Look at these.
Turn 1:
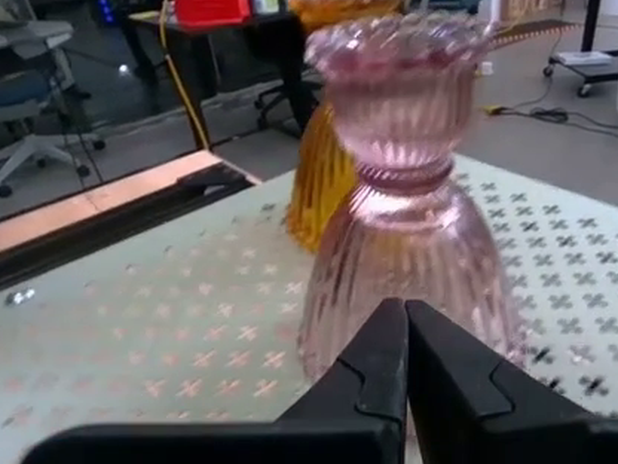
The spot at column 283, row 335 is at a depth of 153 millimeters.
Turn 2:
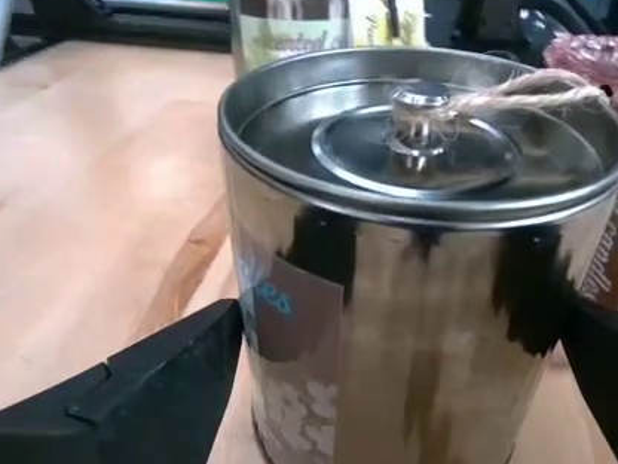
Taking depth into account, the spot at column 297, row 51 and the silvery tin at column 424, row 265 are 161 millimeters apart.
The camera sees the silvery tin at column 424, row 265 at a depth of 68 millimeters.
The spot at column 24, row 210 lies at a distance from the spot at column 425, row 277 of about 215 millimeters.
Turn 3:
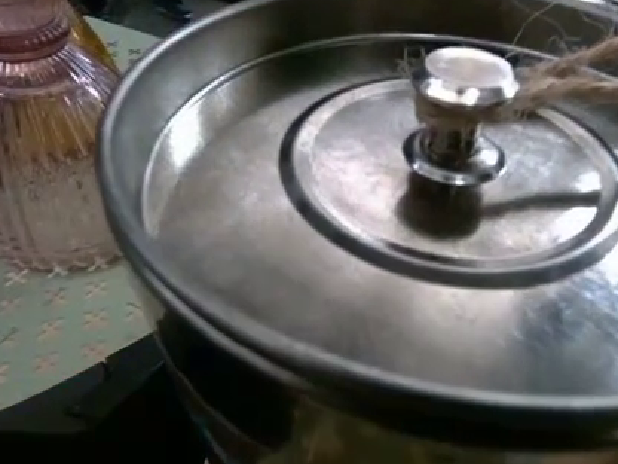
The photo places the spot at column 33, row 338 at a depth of 298 millimeters.
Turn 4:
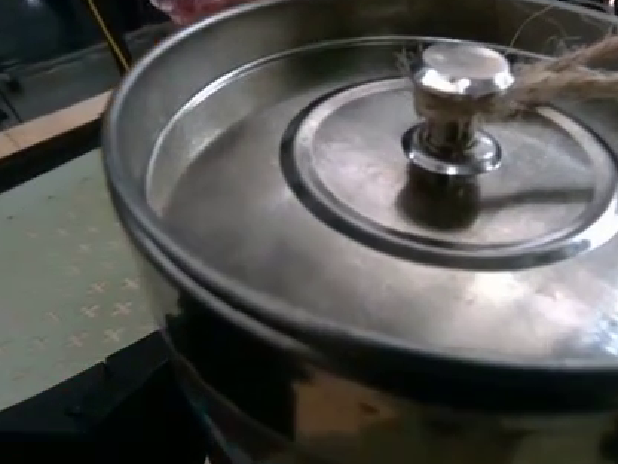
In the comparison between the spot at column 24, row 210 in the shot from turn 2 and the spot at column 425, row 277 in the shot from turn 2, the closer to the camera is the spot at column 425, row 277 in the shot from turn 2.
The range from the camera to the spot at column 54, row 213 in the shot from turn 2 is 227 millimeters.
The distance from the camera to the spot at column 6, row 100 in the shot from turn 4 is 2910 millimeters.
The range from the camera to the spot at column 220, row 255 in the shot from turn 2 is 201 millimeters.
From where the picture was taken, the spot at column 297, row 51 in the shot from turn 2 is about 205 millimeters away.
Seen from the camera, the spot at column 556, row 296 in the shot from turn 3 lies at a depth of 76 millimeters.
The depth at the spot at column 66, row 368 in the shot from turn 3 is 284 millimeters.
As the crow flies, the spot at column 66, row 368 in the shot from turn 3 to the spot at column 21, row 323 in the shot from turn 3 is 47 millimeters.
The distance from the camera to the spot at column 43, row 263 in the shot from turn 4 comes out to 183 millimeters.
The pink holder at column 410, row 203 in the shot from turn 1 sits 118 millimeters from the camera.
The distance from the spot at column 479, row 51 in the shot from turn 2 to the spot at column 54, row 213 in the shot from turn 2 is 320 millimeters.
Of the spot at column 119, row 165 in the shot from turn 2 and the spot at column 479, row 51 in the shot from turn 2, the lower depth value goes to the spot at column 119, row 165 in the shot from turn 2.
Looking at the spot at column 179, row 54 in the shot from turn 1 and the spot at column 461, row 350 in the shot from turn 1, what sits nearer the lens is the spot at column 461, row 350 in the shot from turn 1.
